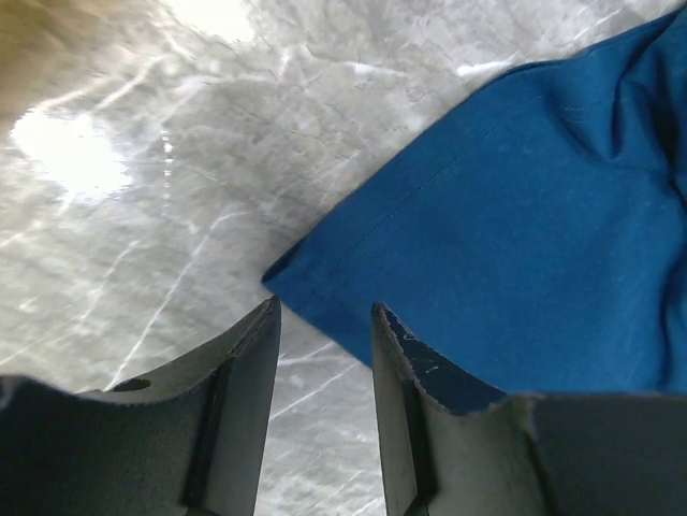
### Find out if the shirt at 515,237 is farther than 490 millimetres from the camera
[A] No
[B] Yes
[A] No

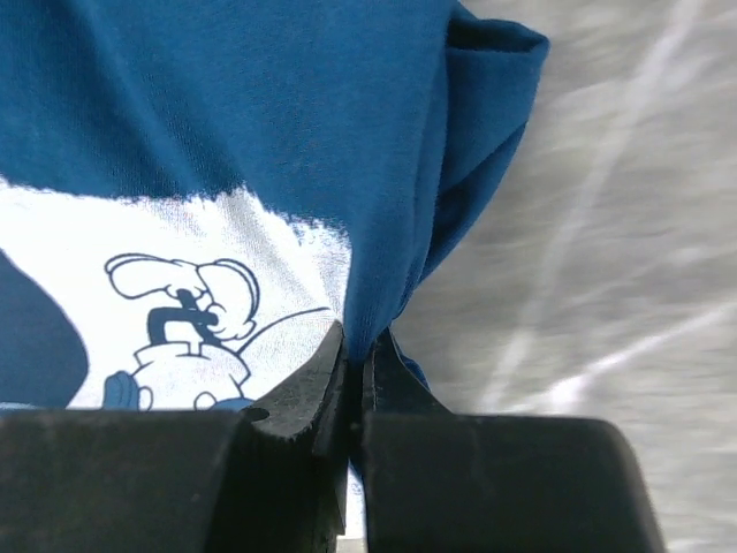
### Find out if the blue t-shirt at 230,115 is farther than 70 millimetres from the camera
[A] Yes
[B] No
[A] Yes

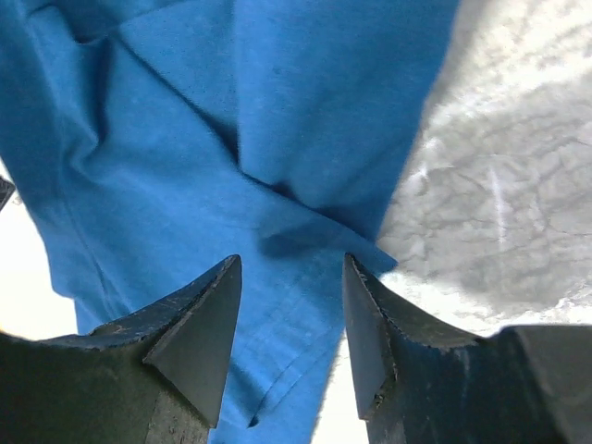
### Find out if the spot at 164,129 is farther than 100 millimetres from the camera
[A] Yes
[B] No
[A] Yes

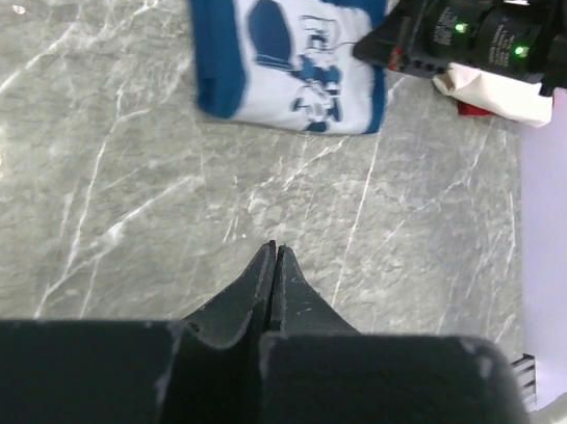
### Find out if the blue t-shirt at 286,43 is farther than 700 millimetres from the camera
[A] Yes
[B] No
[B] No

